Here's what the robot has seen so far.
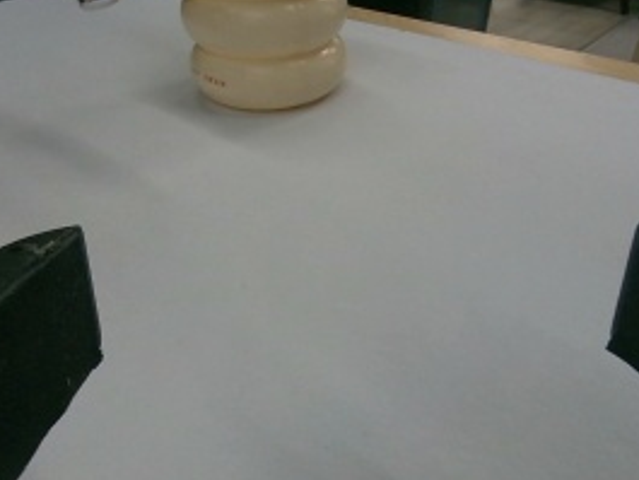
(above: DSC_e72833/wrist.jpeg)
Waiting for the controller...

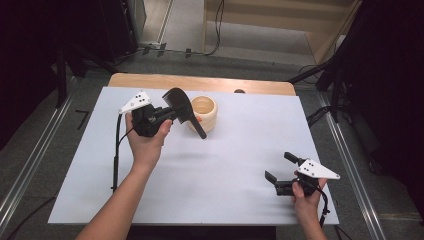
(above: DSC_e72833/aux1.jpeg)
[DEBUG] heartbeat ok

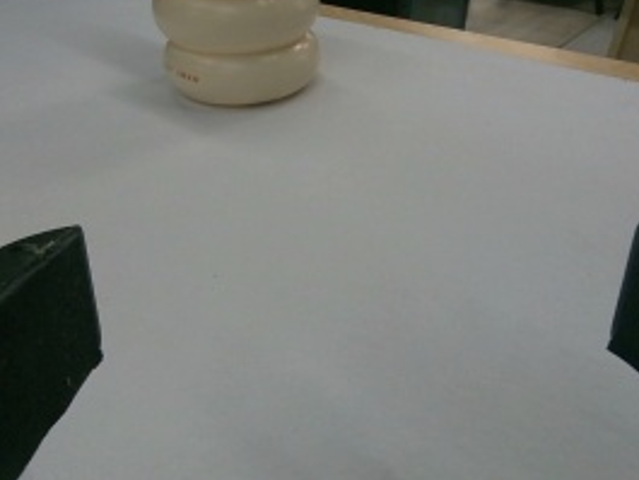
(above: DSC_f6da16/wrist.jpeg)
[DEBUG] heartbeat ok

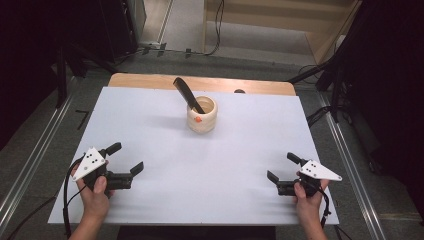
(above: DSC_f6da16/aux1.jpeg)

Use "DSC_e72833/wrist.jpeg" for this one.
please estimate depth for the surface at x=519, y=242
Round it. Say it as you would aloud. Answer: twenty-two centimetres
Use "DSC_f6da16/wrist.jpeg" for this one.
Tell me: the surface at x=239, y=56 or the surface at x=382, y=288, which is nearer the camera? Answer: the surface at x=382, y=288
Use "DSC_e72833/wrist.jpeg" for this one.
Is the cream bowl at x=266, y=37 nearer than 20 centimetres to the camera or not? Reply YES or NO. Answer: NO
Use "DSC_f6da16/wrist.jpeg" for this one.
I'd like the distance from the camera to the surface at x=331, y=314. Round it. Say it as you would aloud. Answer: nineteen centimetres
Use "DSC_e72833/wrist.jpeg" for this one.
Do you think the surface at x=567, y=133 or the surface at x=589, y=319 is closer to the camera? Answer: the surface at x=589, y=319
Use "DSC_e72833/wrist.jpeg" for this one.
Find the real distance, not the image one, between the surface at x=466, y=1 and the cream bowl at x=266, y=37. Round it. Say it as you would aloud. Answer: one hundred eighty-six centimetres
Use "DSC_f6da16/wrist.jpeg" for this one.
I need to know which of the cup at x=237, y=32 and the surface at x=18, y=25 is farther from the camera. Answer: the surface at x=18, y=25
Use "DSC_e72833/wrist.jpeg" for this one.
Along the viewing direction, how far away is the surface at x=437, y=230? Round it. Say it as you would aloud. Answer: twenty-three centimetres
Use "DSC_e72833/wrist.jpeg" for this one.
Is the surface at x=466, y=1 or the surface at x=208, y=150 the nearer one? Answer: the surface at x=208, y=150
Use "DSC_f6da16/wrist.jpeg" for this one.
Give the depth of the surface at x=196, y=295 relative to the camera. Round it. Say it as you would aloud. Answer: twenty centimetres
